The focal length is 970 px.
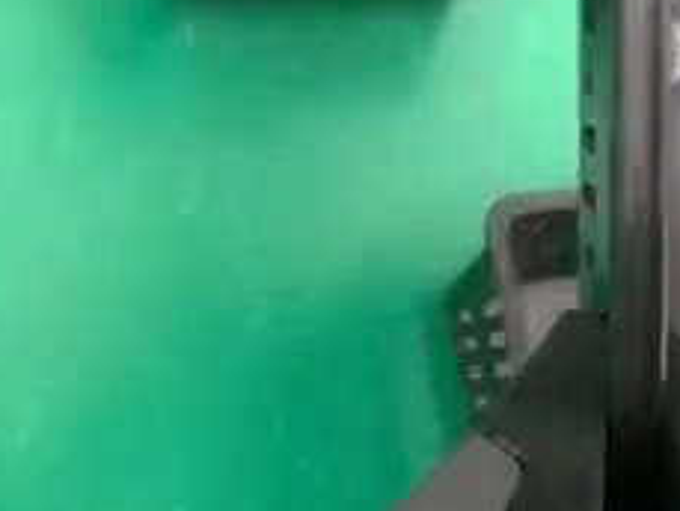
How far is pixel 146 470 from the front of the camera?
219 millimetres

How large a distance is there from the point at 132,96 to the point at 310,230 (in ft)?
0.17

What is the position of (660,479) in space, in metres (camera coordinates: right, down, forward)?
(0.027, 0.019, 0.078)

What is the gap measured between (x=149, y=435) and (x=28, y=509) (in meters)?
0.03

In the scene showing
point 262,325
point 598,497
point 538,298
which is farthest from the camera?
point 262,325

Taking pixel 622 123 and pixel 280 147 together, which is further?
pixel 280 147

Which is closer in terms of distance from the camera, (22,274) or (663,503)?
(663,503)

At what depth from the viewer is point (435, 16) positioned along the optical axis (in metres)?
0.26

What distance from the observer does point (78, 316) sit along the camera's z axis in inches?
8.61

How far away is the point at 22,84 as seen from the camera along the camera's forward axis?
22.2 centimetres

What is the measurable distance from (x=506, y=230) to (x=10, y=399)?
0.349 ft

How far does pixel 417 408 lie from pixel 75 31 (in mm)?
120

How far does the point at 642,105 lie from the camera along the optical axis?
7.7 cm

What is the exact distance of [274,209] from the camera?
23.8 centimetres

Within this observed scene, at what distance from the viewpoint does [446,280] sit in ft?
0.83

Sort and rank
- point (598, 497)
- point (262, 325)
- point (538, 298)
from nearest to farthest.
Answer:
1. point (598, 497)
2. point (538, 298)
3. point (262, 325)

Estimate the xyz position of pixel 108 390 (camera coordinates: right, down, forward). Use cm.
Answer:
(-4.8, 2.8, 21.9)

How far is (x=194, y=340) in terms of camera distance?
227 mm

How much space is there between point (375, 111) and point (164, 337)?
0.08 metres

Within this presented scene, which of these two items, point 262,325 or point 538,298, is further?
point 262,325

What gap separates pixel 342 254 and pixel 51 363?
70 mm

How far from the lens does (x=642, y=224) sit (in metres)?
0.08

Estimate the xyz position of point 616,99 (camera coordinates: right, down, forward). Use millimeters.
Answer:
(24, -13, 79)
